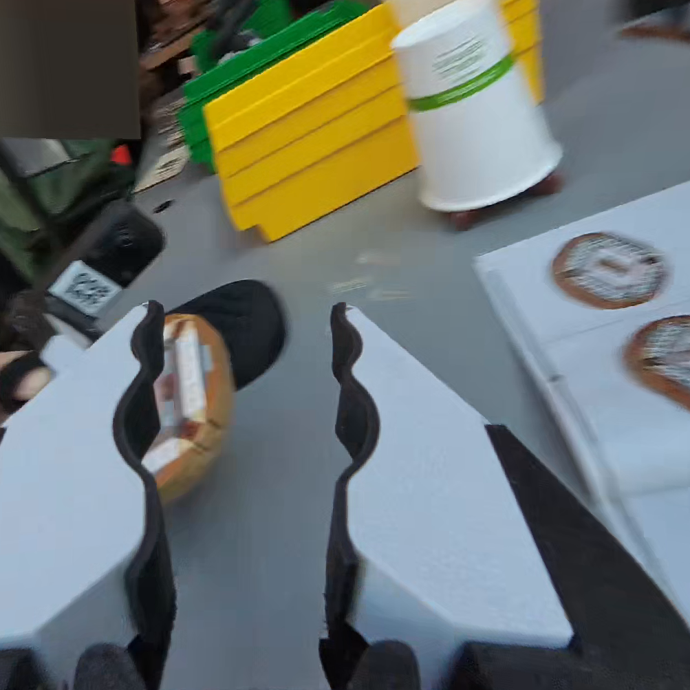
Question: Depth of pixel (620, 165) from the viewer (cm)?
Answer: ~40.0 cm.

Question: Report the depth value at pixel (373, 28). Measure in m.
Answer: ~0.622 m.

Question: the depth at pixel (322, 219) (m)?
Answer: ~0.517 m.

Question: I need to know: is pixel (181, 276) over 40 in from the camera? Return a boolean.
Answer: False

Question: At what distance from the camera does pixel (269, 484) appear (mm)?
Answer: ~294 mm.

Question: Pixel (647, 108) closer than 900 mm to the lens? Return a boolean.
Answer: True

